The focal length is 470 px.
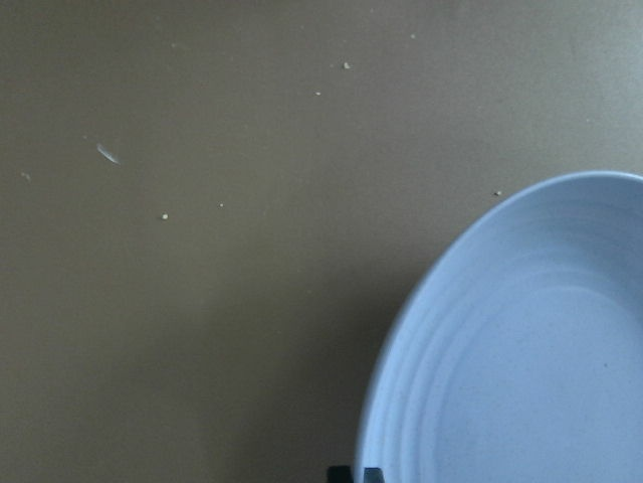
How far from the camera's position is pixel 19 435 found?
16.5 centimetres

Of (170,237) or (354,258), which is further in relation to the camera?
(354,258)

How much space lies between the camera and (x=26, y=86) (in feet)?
0.545

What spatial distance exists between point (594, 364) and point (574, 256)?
5.1 cm

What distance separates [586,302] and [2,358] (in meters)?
0.234

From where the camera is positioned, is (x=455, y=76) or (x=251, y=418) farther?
(x=455, y=76)

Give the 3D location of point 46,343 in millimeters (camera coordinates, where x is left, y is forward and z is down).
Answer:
(99, 168, 36)

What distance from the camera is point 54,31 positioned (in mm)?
169

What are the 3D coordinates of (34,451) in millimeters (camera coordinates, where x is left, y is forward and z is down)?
(103, 166, 74)

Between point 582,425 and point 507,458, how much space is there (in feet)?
0.131

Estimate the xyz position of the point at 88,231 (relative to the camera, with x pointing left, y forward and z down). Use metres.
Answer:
(0.086, 0.172, -0.005)

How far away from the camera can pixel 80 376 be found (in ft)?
0.560

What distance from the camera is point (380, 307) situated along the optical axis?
20.5 cm

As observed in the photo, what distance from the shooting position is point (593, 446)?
0.207 meters

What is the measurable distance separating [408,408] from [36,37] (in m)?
0.193

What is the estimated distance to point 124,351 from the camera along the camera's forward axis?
0.175 metres

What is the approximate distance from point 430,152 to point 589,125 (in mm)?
94

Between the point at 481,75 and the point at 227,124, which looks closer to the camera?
the point at 227,124

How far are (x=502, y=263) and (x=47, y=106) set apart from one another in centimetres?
18.3

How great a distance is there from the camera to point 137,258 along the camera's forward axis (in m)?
0.177

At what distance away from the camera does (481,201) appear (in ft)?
0.726
